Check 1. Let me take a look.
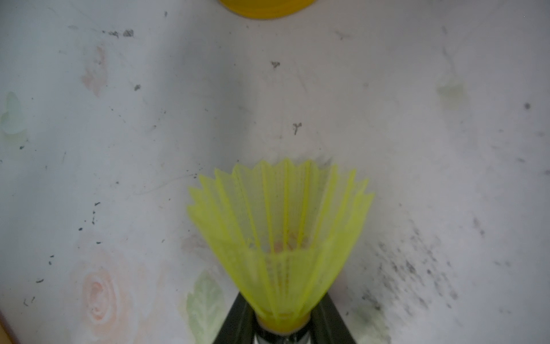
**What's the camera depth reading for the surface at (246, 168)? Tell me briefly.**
Looks like 10.2 cm.

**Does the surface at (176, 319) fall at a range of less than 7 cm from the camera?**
no

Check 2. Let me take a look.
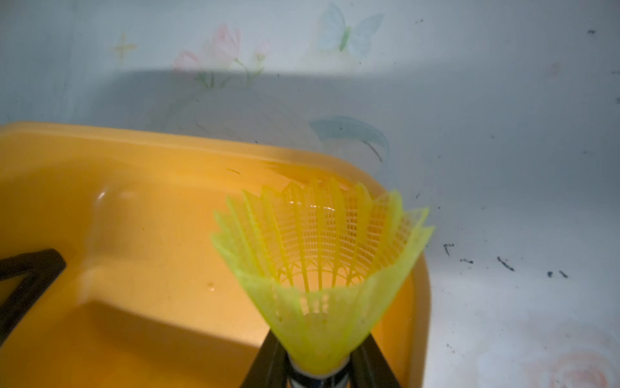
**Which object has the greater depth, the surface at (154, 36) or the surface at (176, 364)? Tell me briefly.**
The surface at (154, 36) sits farther back.

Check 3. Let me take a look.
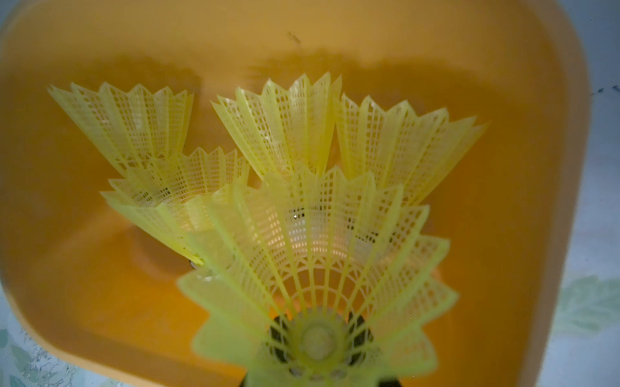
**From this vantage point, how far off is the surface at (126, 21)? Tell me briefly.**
It's 10.5 cm away.

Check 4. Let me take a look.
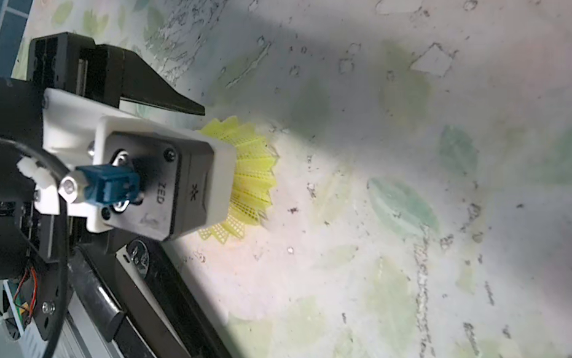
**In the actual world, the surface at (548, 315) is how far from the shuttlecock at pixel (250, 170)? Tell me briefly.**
14.9 cm or so.

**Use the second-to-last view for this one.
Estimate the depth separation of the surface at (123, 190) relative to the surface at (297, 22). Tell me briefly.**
3.1 cm farther.

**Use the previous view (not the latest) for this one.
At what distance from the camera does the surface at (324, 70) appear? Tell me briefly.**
Close to 10.8 cm.

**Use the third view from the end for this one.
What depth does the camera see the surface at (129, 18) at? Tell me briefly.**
The depth is 20.1 cm.

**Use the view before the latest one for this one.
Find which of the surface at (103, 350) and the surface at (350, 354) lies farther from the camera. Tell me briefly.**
That would be the surface at (103, 350).

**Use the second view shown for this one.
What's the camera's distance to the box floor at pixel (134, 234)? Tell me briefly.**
Looks like 16.8 cm.

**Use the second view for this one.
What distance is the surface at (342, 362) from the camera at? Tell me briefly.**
I'd estimate 6.5 cm.

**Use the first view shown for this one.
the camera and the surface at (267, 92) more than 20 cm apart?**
no

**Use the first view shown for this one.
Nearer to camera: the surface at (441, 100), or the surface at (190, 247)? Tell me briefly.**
The surface at (441, 100) is in front.

